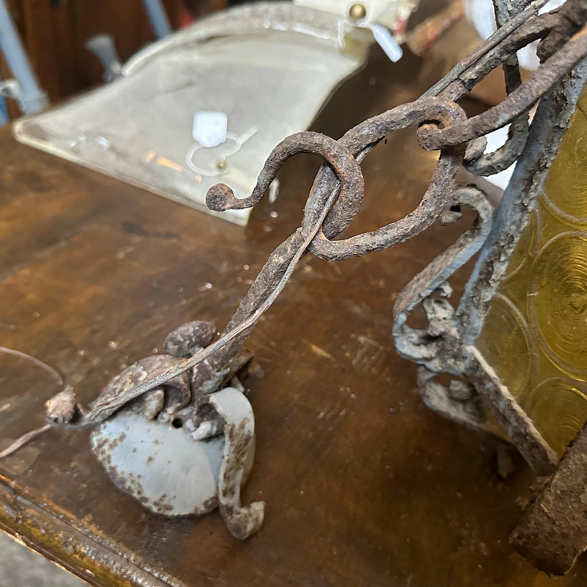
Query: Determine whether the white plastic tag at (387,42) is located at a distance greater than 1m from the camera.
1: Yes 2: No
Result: 2
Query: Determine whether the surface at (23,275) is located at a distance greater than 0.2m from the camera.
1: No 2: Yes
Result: 2
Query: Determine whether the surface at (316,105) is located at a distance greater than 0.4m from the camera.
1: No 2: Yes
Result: 2
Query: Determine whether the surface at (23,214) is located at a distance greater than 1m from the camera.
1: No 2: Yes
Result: 1
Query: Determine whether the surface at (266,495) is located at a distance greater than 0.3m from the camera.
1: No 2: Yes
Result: 2
